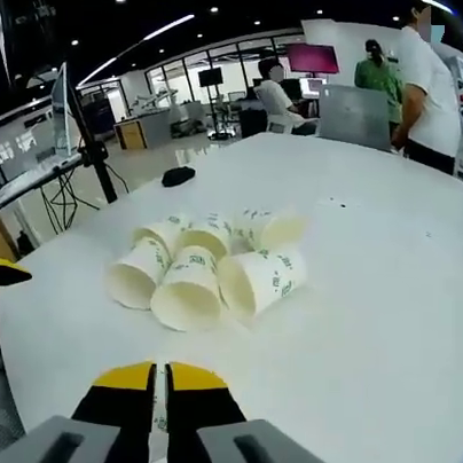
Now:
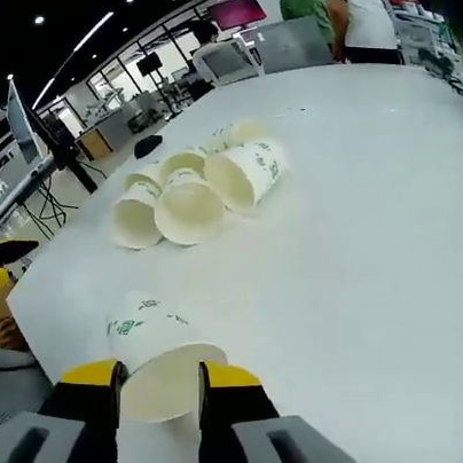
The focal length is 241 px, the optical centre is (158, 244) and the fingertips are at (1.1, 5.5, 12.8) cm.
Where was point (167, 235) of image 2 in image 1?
[158, 315]
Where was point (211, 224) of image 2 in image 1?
[206, 317]
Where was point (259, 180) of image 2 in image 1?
[266, 298]
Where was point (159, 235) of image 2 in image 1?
[151, 308]
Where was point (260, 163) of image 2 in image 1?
[275, 283]
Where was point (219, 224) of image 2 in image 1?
[214, 320]
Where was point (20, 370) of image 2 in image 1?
out of view
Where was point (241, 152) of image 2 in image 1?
[260, 264]
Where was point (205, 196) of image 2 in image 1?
[207, 297]
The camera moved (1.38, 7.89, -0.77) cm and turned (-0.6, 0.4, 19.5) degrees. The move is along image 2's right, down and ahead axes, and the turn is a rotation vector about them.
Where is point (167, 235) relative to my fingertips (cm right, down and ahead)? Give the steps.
In image 1: (158, 315)
Lens distortion: small
Corrected for the turn = (158, 315) rotated by (0.6, -0.4, -19.5) degrees = (180, 309)
Parallax in y = 309 − 235 = 74 px
Pixels from centre = 309 − 244 = 65 px
Depth = (focal length × move down − pixels from centre × move ahead) / parallax = (241 × 7.89 − 65 × (-0.77)) / 74 = (1901.49 − (-50.05)) / 74 = 1951.54 / 74 = 26.4 cm
Right of the camera = (x − centre x) × depth / focal length = (167 − 158) × 26.4 / 241 = 1.0 cm
Down from the camera = (y − centre y) × depth / focal length = (235 − 244) × 26.4 / 241 = -1.0 cm
Offset = (right, down, depth) − fingertips = (1.0, -1.0, 26.4) − (1.1, 5.5, 12.8) = (-0.1, -6.5, 13.6) cm
If I closed now, would that point be between the fingertips? no
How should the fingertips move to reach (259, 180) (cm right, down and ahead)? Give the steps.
In image 1: (266, 298)
Lens distortion: too large to triangulate
Estimated depth ≈ 22.3 cm
Right of the camera ≈ 10.2 cm
Down from the camera ≈ -6.5 cm
Offset = (right, down, depth) − fingertips = (10.2, -6.5, 22.3) − (1.1, 5.5, 12.8) = (9.1, -12.0, 9.5) cm
If I closed now, would that point be between the fingertips? no
